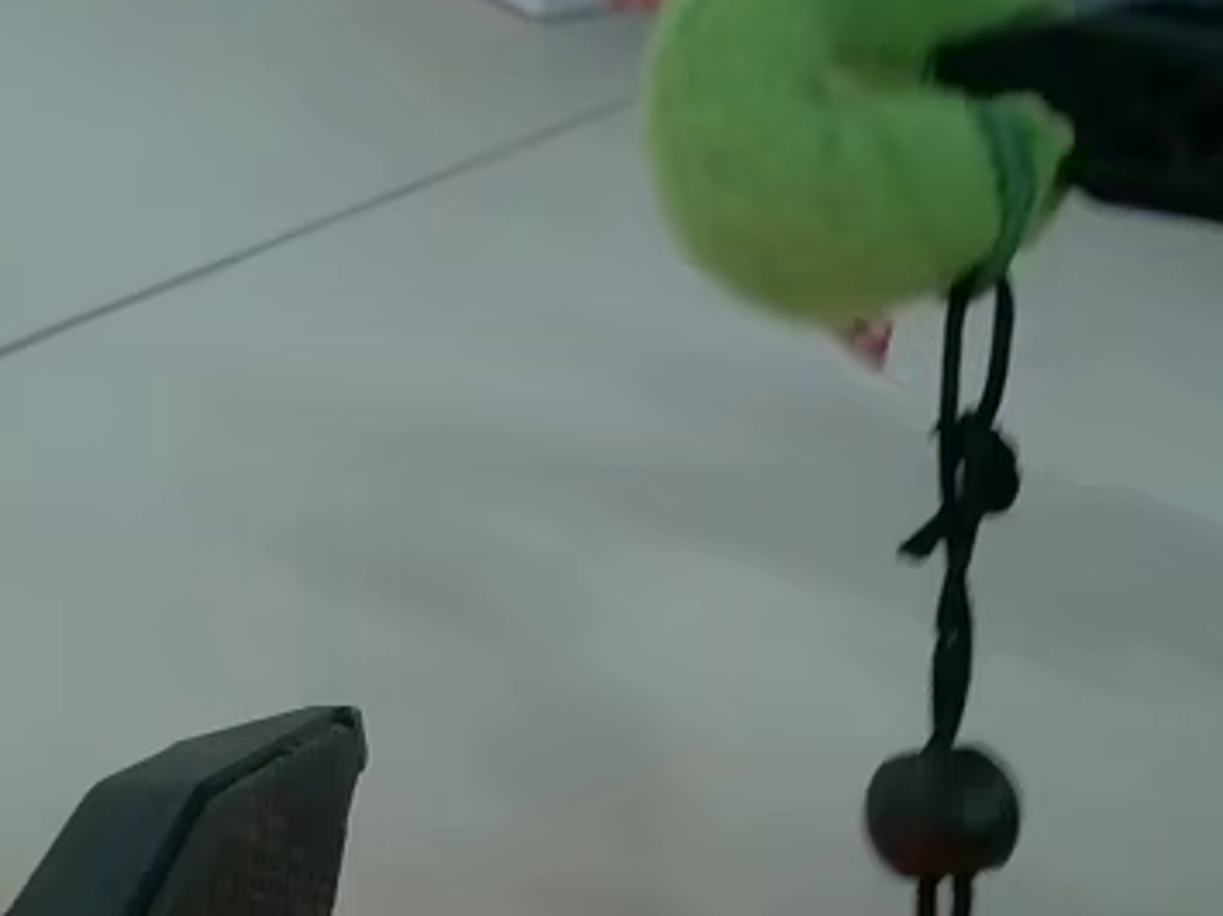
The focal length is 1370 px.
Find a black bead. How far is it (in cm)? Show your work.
Location: (938, 804)
Endpoints: (866, 814), (1018, 814)
Apparent span = 1018 - 866 = 152 px
Actual span ≈ 1.6 cm
Distance from the camera = focal length · actual span / apparent span = 1370 · 1.6 / 152 = 14.4 cm
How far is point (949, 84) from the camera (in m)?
0.180
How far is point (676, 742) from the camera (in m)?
0.241
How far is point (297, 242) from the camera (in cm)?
35.2
